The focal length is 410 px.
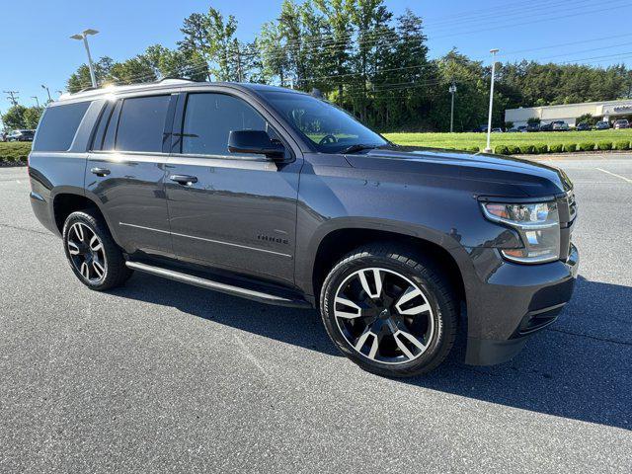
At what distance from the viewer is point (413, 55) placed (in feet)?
230

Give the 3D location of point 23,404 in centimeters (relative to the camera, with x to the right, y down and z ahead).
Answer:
(-173, 99, 245)

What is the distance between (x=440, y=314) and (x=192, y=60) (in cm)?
7924

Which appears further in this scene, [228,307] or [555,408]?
[228,307]

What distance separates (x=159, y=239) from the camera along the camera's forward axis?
3502mm

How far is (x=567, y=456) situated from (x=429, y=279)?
1.06m

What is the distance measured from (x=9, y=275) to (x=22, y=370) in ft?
8.47

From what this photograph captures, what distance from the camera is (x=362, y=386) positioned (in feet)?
8.49

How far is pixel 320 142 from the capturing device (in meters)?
2.92

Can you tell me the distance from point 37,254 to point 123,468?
4.78 meters

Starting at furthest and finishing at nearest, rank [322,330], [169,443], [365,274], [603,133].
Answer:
1. [603,133]
2. [322,330]
3. [365,274]
4. [169,443]

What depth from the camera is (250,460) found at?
6.55 feet

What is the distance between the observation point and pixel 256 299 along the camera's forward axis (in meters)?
2.95

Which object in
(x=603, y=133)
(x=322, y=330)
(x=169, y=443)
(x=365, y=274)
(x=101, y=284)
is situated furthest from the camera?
(x=603, y=133)

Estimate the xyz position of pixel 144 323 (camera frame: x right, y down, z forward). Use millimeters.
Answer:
(-1450, 731, 3500)

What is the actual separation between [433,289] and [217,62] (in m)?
63.2

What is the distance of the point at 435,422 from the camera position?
2.26 metres

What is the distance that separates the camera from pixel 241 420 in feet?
7.48

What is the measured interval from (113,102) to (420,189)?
305cm

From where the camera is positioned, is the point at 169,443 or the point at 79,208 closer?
the point at 169,443

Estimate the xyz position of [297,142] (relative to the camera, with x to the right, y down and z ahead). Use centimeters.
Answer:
(-12, -64, 279)

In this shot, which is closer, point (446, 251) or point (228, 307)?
point (446, 251)

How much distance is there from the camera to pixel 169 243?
3447 mm
